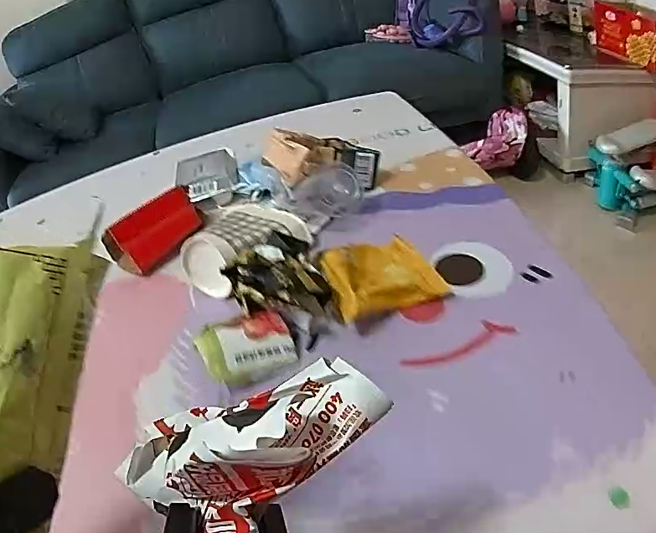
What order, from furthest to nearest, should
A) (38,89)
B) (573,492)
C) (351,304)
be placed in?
1. (38,89)
2. (351,304)
3. (573,492)

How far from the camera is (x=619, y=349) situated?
0.337 metres

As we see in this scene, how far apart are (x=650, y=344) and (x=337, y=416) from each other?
4.553 feet

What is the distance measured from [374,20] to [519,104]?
2.294ft

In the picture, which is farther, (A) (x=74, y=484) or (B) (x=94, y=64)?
(B) (x=94, y=64)

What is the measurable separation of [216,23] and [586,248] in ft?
5.353

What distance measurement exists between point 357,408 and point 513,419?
8.00 inches

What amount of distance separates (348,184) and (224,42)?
180.3 cm

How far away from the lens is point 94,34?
1.882 meters

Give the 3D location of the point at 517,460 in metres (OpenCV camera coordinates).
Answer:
(0.119, 0.108, 0.281)

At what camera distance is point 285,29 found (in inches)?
81.59

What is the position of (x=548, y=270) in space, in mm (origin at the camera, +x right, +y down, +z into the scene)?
(186, -6, 406)

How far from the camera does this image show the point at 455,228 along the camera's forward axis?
454 millimetres

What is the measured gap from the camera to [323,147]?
19.64 inches

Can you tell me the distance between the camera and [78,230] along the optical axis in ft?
1.814

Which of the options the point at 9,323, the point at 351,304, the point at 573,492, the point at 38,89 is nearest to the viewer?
the point at 9,323

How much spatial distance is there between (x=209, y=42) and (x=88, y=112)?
589 mm

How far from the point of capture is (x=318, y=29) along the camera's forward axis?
2.071 metres

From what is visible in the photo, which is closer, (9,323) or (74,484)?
(9,323)

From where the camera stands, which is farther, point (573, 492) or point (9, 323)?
point (573, 492)

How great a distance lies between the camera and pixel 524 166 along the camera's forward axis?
1.845m

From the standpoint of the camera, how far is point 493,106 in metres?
1.914

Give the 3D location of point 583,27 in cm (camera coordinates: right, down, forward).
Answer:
(122.2, -116.6, 199.2)
